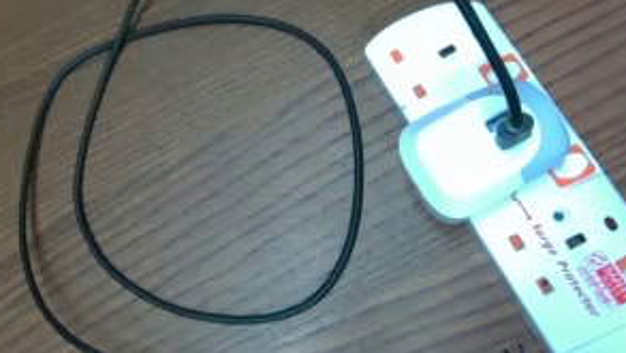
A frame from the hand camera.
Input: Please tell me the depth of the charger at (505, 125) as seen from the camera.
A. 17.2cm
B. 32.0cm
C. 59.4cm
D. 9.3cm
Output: B. 32.0cm
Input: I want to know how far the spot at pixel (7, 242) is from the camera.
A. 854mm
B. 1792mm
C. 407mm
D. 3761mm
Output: C. 407mm
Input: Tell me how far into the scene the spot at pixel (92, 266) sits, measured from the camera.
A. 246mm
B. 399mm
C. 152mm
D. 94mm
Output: B. 399mm
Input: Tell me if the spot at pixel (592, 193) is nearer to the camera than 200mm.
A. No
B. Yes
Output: A. No
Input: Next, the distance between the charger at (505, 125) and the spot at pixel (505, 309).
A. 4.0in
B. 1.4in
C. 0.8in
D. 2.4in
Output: A. 4.0in
